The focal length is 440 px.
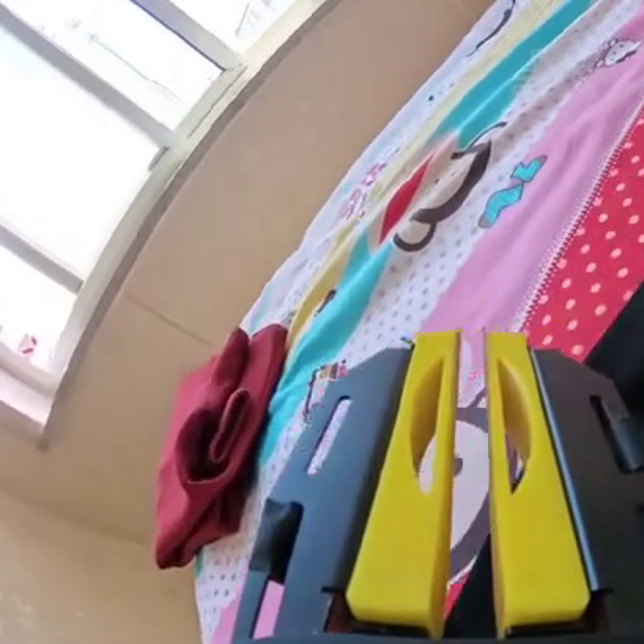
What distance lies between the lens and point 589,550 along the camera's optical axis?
0.178 feet

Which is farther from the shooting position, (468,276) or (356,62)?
(356,62)

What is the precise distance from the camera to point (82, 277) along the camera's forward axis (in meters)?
1.347

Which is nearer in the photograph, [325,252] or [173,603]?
[325,252]

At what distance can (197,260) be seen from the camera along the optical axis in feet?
3.976

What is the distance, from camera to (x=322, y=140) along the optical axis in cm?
119.9

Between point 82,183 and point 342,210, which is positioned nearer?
point 342,210

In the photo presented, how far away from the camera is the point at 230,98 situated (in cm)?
113.1

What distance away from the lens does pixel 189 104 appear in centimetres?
131.3

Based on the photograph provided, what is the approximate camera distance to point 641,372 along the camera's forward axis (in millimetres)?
173

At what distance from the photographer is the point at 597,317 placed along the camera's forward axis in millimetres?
241

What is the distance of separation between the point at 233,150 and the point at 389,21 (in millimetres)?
587

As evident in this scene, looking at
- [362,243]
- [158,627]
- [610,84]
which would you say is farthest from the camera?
[158,627]

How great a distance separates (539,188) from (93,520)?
5.185 ft

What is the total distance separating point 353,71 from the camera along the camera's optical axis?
116.2cm

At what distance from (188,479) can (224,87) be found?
3.832 feet

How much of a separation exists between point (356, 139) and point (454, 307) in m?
0.980

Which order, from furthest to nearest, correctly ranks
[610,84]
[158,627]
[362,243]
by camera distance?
[158,627] → [362,243] → [610,84]

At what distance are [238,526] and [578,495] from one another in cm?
50.2

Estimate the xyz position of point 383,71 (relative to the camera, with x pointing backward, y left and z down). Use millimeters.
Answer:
(-1177, -139, -730)

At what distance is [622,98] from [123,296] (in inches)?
47.28

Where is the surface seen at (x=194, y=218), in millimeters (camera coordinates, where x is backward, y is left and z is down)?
(-1182, 351, -275)

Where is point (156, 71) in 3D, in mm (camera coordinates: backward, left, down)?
(-1255, 558, -761)
